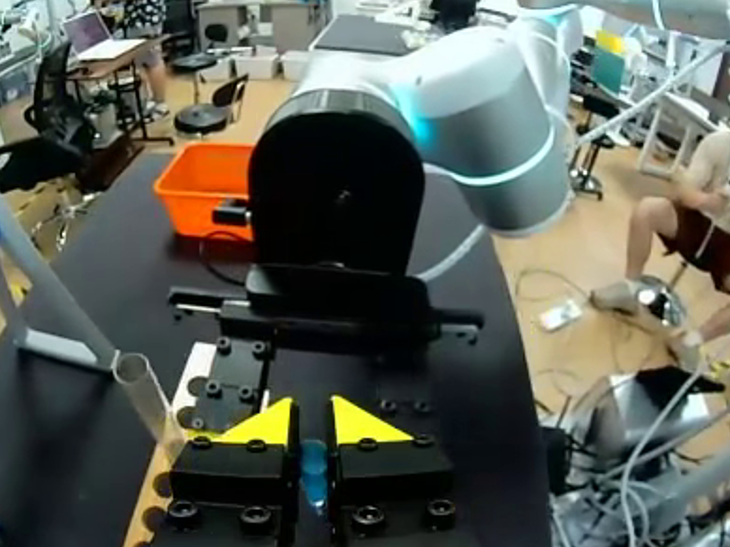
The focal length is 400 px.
proximity winner the spot at pixel <469, 21> vs the spot at pixel <531, 286>	spot at pixel <531, 286>
less depth (the spot at pixel <285, 305> vs the spot at pixel <539, 476>)	spot at pixel <285, 305>
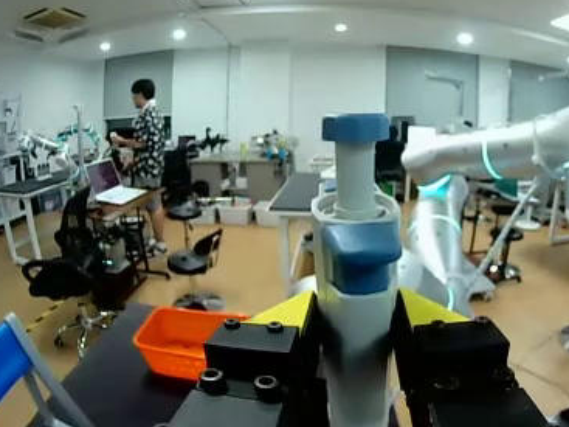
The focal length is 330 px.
proximity winner the spot at pixel <309, 109> vs the spot at pixel <143, 170>	spot at pixel <143, 170>
less depth (the spot at pixel <399, 84> vs the spot at pixel <512, 2>)	spot at pixel <512, 2>
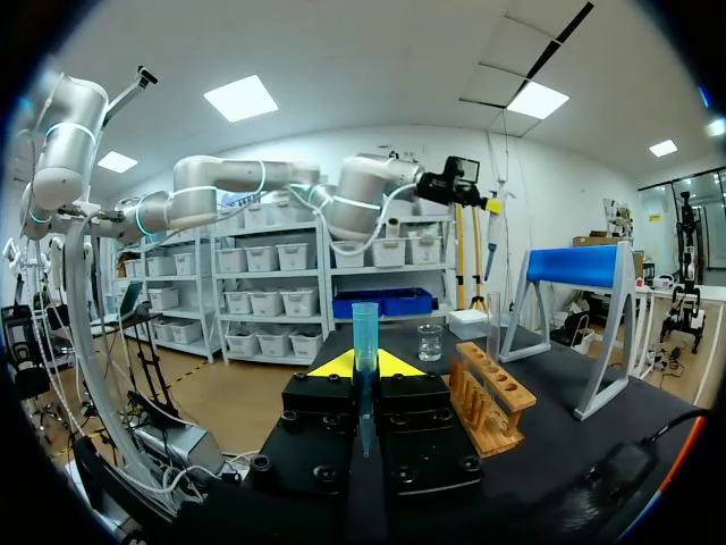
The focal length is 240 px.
proximity winner the spot at pixel <322, 338> vs the spot at pixel <185, 244>	spot at pixel <322, 338>
less depth (the spot at pixel <314, 291> vs the spot at pixel <559, 191>)	spot at pixel <314, 291>
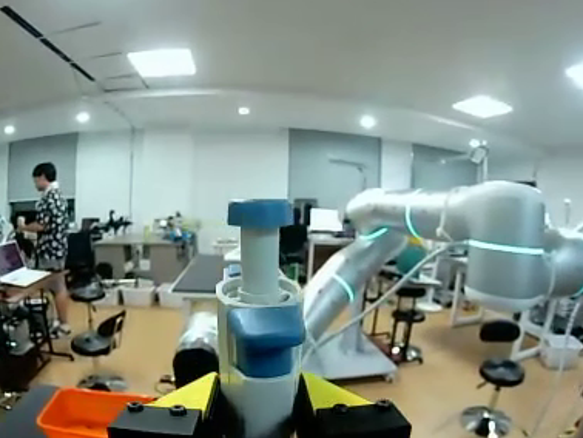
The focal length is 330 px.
proximity winner the spot at pixel <91, 347> vs the spot at pixel <400, 344>	spot at pixel <91, 347>
less depth (the spot at pixel <225, 145> vs the spot at pixel <367, 343>)	spot at pixel <367, 343>
